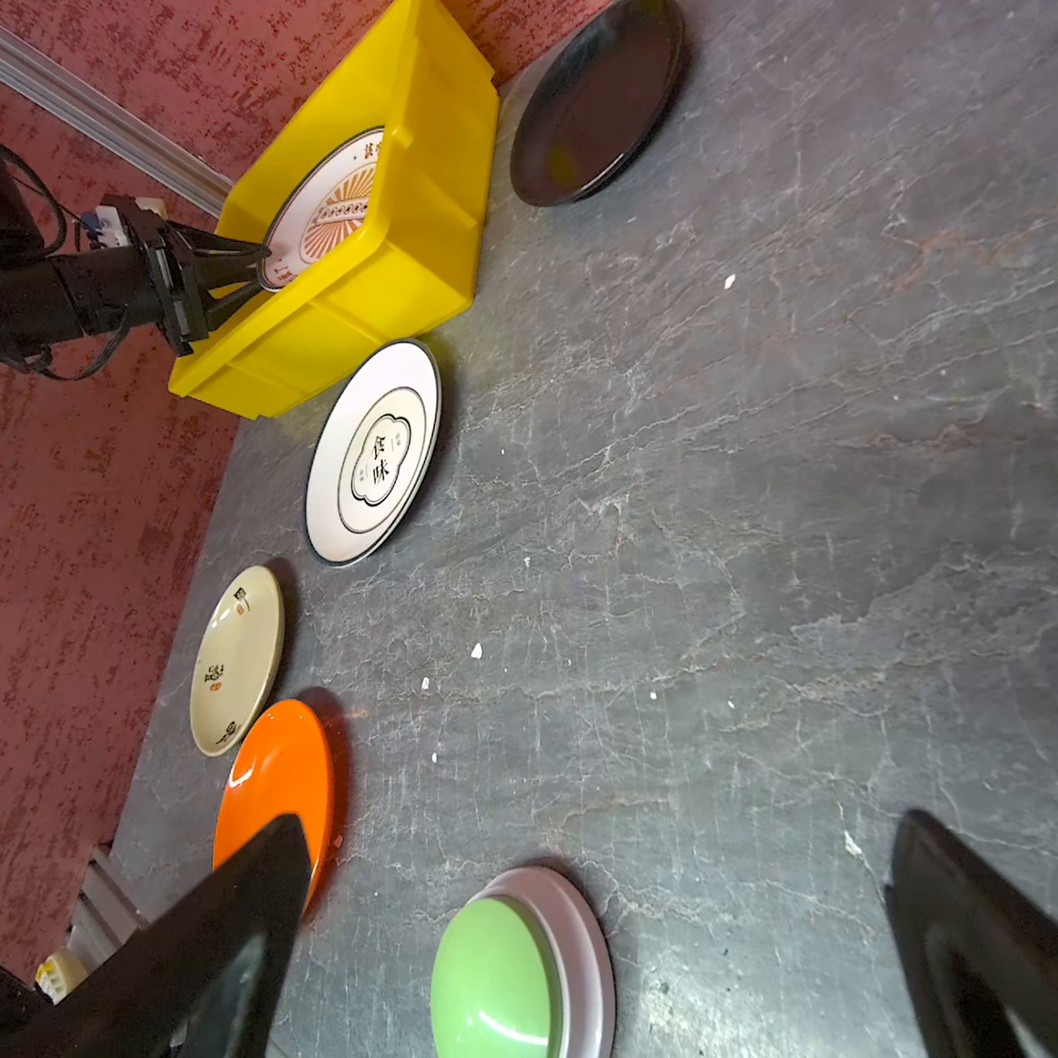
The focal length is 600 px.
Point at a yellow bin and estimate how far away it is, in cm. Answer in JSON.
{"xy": [391, 284], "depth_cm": 44.0}
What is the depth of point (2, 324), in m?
0.419
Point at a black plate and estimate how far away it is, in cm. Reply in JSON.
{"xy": [596, 108], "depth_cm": 42.6}
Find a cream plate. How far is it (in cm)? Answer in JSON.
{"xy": [238, 659], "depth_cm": 54.3}
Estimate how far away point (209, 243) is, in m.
0.519
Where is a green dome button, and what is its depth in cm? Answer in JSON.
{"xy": [496, 1001], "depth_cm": 23.9}
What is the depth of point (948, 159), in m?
0.257
